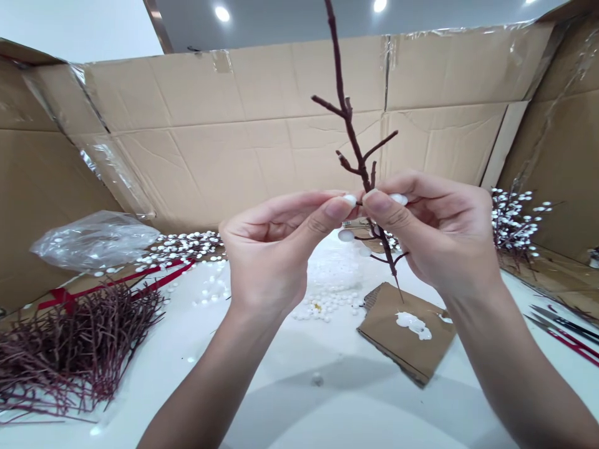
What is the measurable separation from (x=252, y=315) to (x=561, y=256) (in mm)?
700

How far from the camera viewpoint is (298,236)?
11.0 cm

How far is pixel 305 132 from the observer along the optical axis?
20.85 inches

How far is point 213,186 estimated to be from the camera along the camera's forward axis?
2.125 feet

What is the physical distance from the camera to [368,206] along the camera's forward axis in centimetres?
10.4

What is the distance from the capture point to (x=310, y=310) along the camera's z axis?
1.200 feet

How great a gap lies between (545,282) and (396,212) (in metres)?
0.517

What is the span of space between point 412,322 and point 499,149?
64.9cm

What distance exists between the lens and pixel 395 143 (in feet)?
1.716

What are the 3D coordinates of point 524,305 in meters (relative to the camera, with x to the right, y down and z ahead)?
(0.387, 0.187, 0.309)

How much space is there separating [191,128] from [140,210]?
0.378 meters

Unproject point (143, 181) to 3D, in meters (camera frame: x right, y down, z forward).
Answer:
(-0.456, -0.171, 0.645)

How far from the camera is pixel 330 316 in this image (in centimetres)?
35.1

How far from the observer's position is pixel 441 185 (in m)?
0.101

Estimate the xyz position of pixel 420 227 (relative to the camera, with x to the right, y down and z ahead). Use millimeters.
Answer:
(62, 2, 97)

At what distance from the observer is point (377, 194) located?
0.102m

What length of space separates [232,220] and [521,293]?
1.712ft
